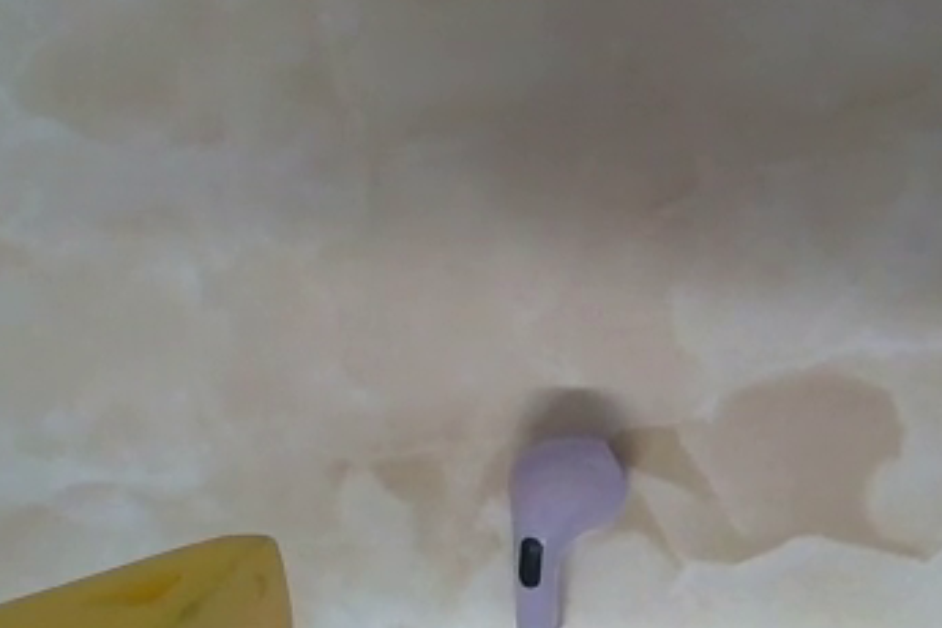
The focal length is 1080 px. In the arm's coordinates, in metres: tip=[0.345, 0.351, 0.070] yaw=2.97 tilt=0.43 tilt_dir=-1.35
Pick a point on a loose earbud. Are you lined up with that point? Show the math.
Loose earbud: at (561, 533)
Where the gripper would land: (702, 412)
Gap right in the image ≈ -0.018 m
Gap up in the image ≈ -0.014 m
Image right, in the arm's axes = (cos(yaw), sin(yaw)) = (cos(2.97), sin(2.97)) = (-0.985, 0.171)
Image up, in the arm's axes = (-sin(yaw), cos(yaw)) = (-0.171, -0.985)
Move = gap right * image right + gap up * image up = -0.018 * (-0.985, 0.171) + (-0.014) * (-0.171, -0.985) = (0.020, 0.011) m
Target = tip + move = (0.345, 0.351) + (0.020, 0.011) = (0.365, 0.362) m
Distance to move = sqrt(0.020^2 + 0.011^2) = 0.023 m
Lined up (within 0.02 m)? 0.023 >= 0.02, so no
